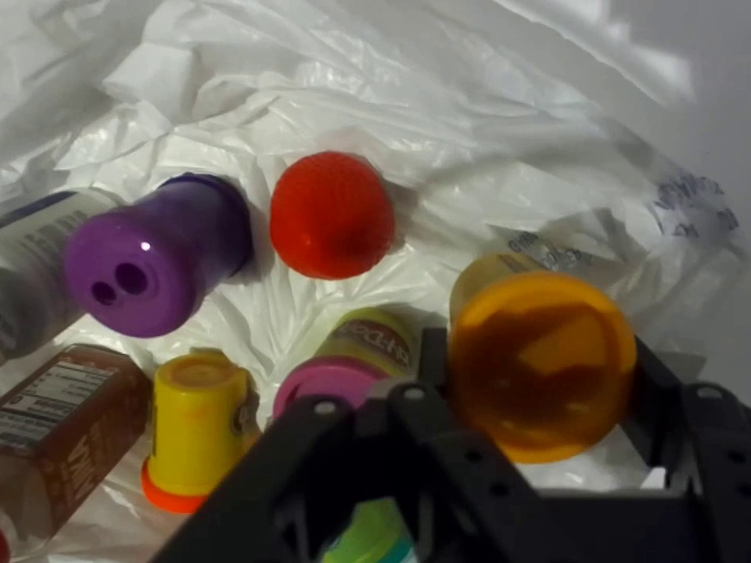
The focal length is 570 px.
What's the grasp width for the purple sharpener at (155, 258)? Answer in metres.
Around 0.042 metres.

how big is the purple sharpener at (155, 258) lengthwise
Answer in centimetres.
Around 6.6 centimetres.

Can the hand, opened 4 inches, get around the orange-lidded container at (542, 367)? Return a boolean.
True

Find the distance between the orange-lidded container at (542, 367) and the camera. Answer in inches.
Around 5.6 inches.

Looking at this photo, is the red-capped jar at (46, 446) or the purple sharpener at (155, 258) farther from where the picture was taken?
The red-capped jar.

